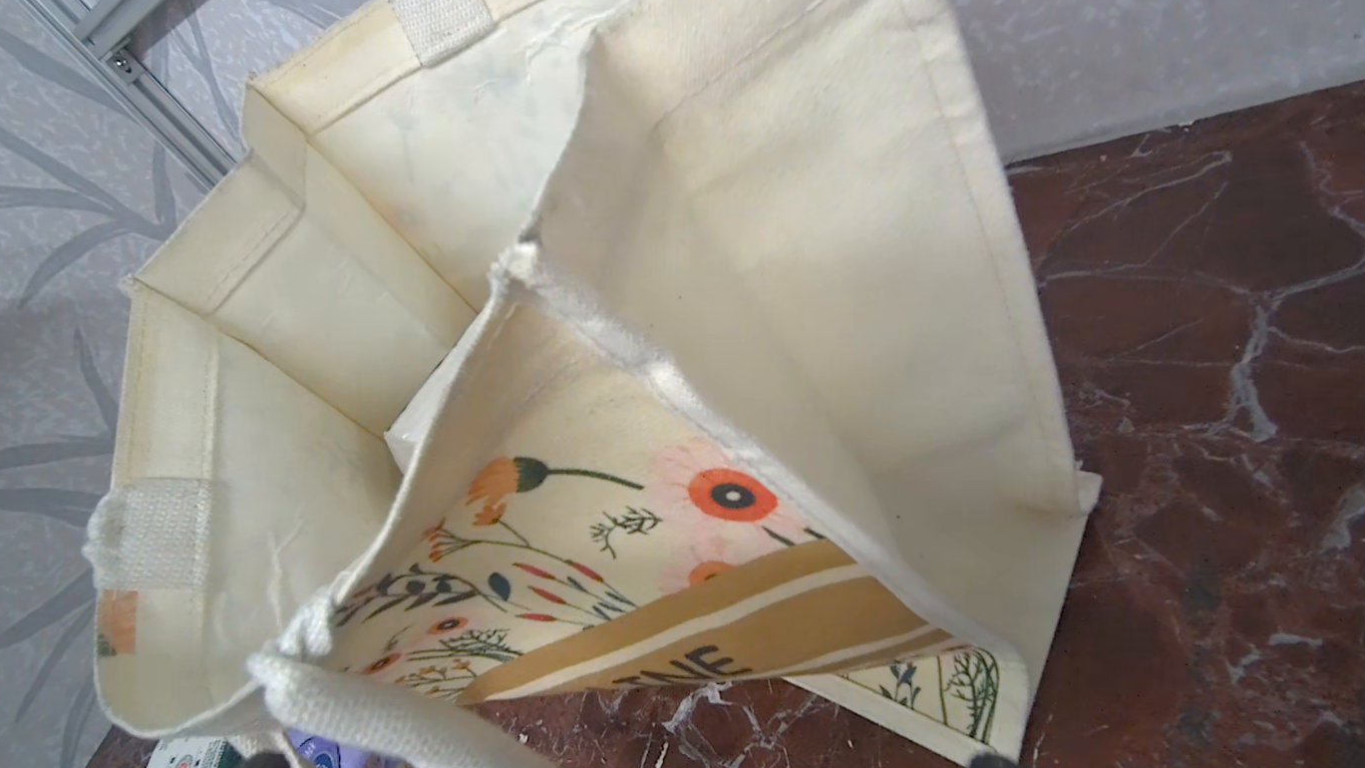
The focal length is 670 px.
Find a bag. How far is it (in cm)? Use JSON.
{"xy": [606, 234], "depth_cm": 13.8}
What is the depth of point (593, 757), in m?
0.369
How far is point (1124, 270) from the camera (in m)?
0.383
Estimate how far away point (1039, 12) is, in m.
0.438
